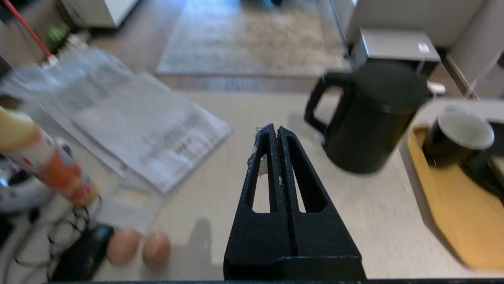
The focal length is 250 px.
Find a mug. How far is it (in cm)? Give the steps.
Pixel: (452, 145)
Opposite edges: (443, 113), (466, 158)
Span in the image = sqrt((466 - 443)^2 + (158 - 113)^2) = 51 px
Actual span ≈ 9.4 cm
Depth = focal length * actual span / span in the image = 250 * 9.4 / 51 = 46.1 cm
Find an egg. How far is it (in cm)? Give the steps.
Pixel: (125, 240)
Opposite edges: (108, 244), (137, 250)
Span in the image = sqrt((137 - 108)^2 + (250 - 244)^2) = 30 px
Actual span ≈ 4.7 cm
Depth = focal length * actual span / span in the image = 250 * 4.7 / 30 = 39.2 cm
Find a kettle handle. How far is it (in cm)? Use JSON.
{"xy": [336, 79], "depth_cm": 42.6}
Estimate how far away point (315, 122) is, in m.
0.523
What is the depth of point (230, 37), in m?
2.318
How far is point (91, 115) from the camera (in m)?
0.599
